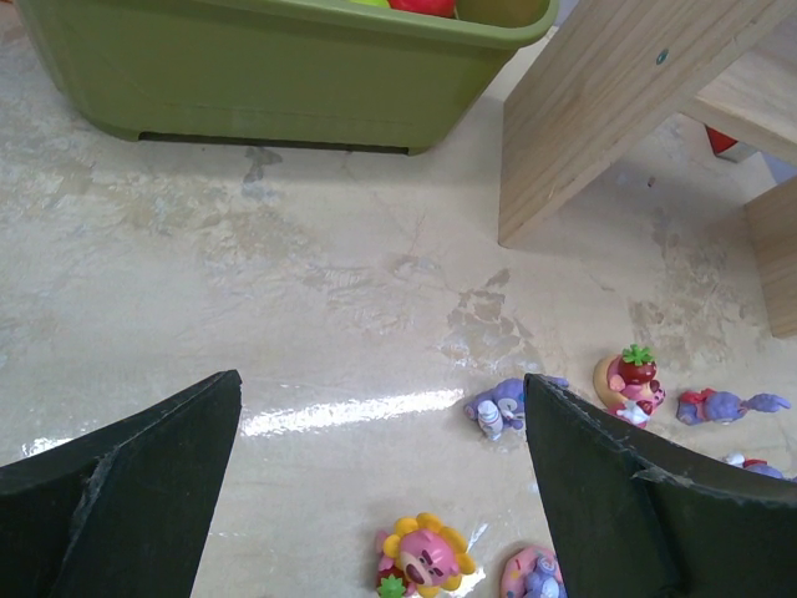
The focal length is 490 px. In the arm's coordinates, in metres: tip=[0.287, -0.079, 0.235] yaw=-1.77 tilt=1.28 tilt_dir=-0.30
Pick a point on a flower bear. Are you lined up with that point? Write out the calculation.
Flower bear: pixel (425, 555)
Where the gripper would land, going straight down: (285, 461)
Gap right in the picture ≈ 0.084 m
Gap up in the picture ≈ -0.058 m
Picture right, in the arm's axes = (cos(yaw), sin(yaw)) = (cos(-1.77), sin(-1.77)) = (-0.198, -0.980)
Picture up, in the arm's axes = (-sin(yaw), cos(yaw)) = (0.980, -0.198)
Move = gap right * picture right + gap up * picture up = 0.084 * (-0.198, -0.980) + (-0.058) * (0.980, -0.198) = (-0.073, -0.071) m
New position = tip + move = (0.287, -0.079) + (-0.073, -0.071) = (0.214, -0.150) m
Length of the move = sqrt((-0.073)^2 + (-0.071)^2) = 0.102 m
Lined up (within 0.02 m)? 0.102 >= 0.02, so no
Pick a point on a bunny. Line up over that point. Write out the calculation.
Bunny: pixel (506, 404)
Where the gripper would land, going straight down: (285, 461)
Gap right in the picture ≈ 0.155 m
Gap up in the picture ≈ 0.044 m
Picture right, in the arm's axes = (cos(yaw), sin(yaw)) = (cos(-1.77), sin(-1.77)) = (-0.198, -0.980)
Picture up, in the arm's axes = (-sin(yaw), cos(yaw)) = (0.980, -0.198)
Move = gap right * picture right + gap up * picture up = 0.155 * (-0.198, -0.980) + 0.044 * (0.980, -0.198) = (0.012, -0.161) m
New position = tip + move = (0.287, -0.079) + (0.012, -0.161) = (0.299, -0.240) m
Length of the move = sqrt(0.012^2 + (-0.161)^2) = 0.161 m
Already lined up (within 0.02 m)? 0.161 >= 0.02, so no
